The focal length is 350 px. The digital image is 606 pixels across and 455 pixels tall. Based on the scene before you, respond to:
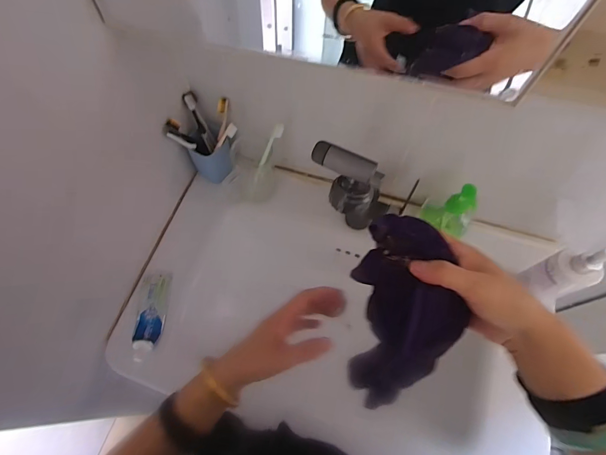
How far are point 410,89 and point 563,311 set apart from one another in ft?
2.357

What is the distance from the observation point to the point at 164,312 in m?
0.611

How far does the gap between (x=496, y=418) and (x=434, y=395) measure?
0.294 ft

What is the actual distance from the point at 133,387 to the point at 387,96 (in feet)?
2.178

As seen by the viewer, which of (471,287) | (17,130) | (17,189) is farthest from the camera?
(17,189)

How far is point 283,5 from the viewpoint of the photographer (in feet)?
4.583

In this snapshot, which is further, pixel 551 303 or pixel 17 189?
pixel 551 303

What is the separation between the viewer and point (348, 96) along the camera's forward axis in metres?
0.585

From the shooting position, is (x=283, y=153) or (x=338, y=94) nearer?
(x=338, y=94)

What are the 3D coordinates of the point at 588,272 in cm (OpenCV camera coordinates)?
(39.3, 6.3, 53.0)

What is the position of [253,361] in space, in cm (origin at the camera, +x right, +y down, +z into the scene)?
(-5.4, 14.2, 36.5)

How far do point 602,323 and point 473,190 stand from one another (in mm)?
516

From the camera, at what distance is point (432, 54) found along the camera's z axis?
0.476m

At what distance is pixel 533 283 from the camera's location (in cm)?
59.3

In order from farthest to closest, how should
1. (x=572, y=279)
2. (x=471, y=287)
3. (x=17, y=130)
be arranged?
(x=572, y=279) → (x=17, y=130) → (x=471, y=287)

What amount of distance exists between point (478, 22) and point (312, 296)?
39.1 centimetres

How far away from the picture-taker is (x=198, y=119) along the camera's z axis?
2.106ft

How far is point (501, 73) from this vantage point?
0.452 m

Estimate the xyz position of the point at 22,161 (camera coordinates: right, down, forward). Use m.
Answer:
(-0.324, -0.076, 0.368)

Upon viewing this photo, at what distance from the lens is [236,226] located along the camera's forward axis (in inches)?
27.00

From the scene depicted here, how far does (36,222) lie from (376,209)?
0.521 metres

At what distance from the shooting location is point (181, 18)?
0.671 m

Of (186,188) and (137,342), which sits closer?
(137,342)
